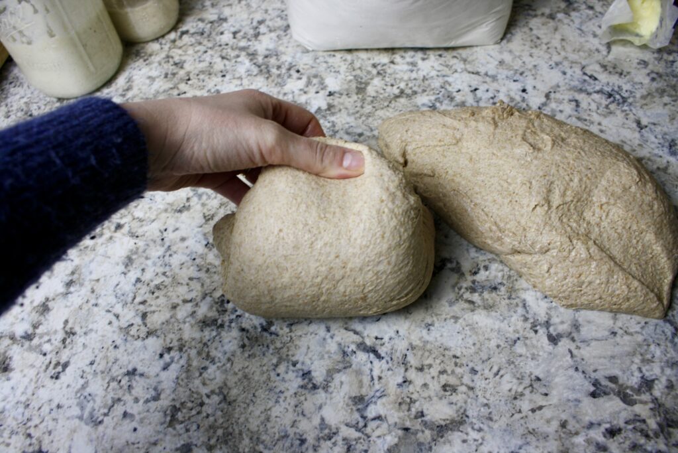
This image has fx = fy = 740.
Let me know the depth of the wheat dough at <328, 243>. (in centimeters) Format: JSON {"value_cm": 56.1}
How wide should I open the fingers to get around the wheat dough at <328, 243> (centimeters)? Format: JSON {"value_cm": 16.5}
